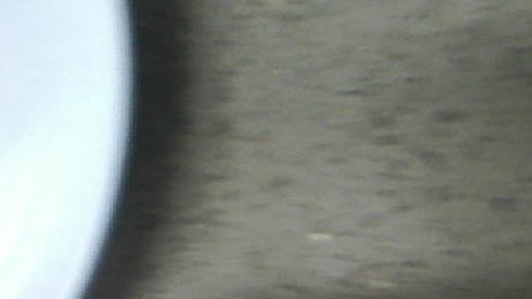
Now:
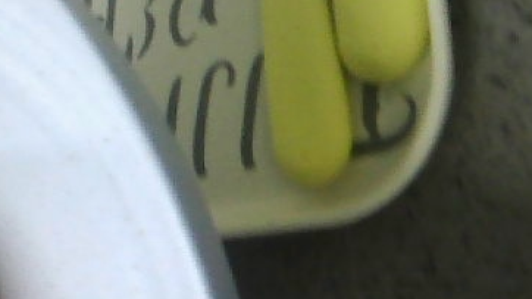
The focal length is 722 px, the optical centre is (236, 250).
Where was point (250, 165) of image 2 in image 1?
out of view
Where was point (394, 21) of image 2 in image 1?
out of view
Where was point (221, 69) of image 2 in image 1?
out of view
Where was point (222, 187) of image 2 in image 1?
out of view
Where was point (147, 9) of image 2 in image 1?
out of view
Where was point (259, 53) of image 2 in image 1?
out of view
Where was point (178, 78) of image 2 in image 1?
out of view
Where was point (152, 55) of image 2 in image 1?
out of view
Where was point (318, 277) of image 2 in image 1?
out of view
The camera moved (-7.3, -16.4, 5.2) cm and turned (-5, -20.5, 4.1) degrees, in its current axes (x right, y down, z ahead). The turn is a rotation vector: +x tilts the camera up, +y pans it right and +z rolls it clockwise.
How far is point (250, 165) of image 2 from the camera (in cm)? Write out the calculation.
In image 1: out of view, so can't triangulate
Estimated depth ≈ 19.9 cm
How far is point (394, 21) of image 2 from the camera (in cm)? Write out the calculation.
In image 1: out of view, so can't triangulate
Estimated depth ≈ 16.7 cm
